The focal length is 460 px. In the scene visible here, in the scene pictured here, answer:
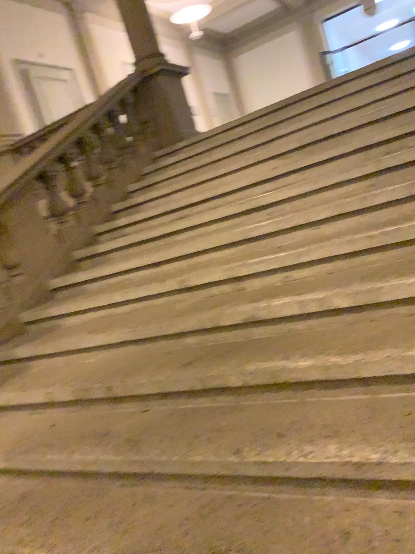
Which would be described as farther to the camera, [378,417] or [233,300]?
[233,300]

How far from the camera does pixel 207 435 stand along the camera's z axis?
66.7 inches

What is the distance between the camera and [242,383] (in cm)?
186

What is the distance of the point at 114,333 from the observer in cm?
263

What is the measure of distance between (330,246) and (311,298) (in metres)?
0.40

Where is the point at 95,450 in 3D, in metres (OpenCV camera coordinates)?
(-0.46, 0.75, 1.93)

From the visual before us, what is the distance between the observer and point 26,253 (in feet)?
11.4

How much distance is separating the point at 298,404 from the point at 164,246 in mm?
1771

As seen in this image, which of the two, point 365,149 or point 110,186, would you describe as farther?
point 110,186

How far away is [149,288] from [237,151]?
1.71 metres

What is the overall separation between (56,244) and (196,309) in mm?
1693

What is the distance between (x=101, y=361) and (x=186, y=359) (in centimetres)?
55

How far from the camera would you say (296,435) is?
1.50 metres

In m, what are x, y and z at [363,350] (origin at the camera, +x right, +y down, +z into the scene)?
(0.56, 0.28, 1.64)

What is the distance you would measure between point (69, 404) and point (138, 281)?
0.96 meters

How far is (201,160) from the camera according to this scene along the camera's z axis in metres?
4.20

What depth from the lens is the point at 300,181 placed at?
2904 millimetres

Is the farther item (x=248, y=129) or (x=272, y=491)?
(x=248, y=129)

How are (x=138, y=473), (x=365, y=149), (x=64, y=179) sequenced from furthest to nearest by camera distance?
(x=64, y=179), (x=365, y=149), (x=138, y=473)

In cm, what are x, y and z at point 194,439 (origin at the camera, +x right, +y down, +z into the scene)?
(-4, 62, 171)

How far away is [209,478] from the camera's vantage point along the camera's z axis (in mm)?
1643

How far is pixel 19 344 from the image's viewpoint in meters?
3.02

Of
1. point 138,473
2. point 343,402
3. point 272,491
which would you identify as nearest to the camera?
point 272,491
